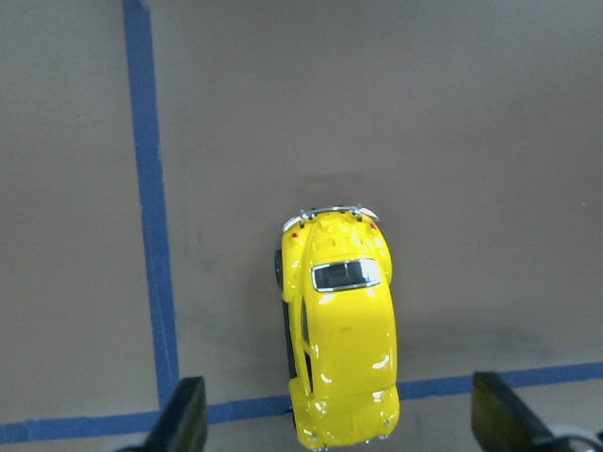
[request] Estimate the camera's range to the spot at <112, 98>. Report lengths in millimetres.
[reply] 174mm
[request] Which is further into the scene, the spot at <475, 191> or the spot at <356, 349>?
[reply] the spot at <475, 191>
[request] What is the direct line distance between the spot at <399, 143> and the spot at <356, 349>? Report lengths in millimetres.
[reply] 91mm
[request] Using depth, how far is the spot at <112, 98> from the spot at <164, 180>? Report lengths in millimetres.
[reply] 38mm
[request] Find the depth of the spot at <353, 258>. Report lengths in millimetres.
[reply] 172mm
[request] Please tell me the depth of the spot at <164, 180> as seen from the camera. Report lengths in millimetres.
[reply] 183mm
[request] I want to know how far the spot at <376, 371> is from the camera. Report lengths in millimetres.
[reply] 173mm
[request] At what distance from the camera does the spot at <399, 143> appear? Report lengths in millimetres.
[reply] 195mm
